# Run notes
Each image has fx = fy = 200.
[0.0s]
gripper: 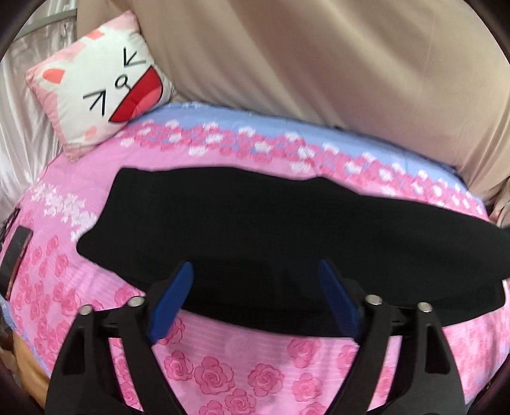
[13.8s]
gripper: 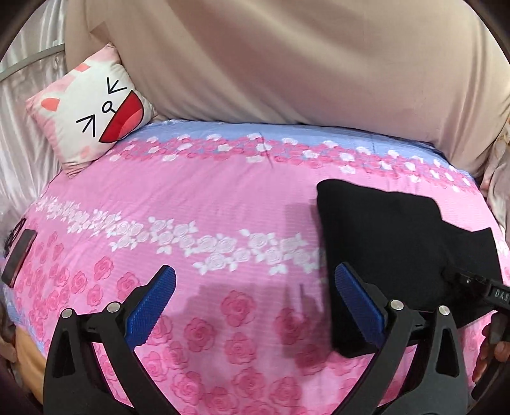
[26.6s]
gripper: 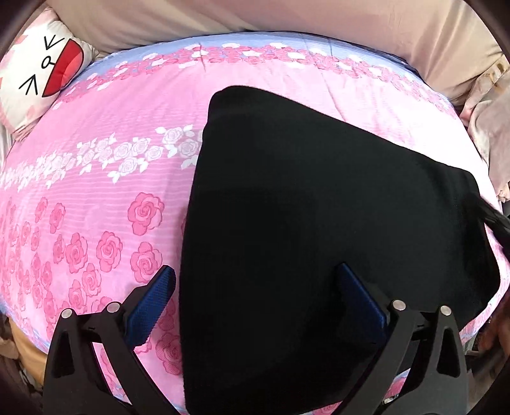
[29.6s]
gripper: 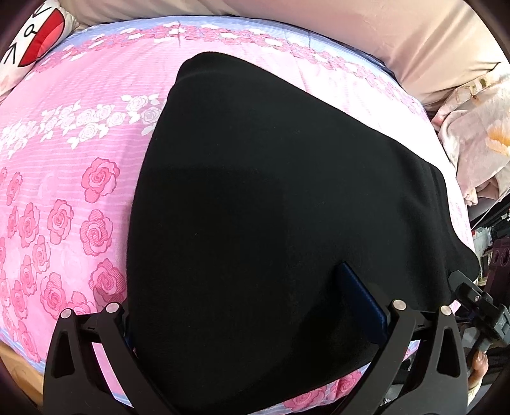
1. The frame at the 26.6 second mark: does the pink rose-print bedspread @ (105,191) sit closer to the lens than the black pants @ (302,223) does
No.
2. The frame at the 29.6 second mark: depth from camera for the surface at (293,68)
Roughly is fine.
25 centimeters.
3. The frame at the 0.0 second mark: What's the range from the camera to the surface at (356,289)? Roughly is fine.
8 centimeters.
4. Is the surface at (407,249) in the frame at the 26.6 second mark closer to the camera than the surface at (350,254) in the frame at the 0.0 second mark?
Yes.
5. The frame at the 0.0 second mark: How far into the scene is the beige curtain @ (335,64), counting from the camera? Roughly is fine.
28 centimeters.
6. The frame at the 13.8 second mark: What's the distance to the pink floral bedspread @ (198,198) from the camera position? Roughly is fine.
30 centimeters.
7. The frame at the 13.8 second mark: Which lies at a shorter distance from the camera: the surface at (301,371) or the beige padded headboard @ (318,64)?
The surface at (301,371).
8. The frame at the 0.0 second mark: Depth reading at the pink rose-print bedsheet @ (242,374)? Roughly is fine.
14 centimeters.
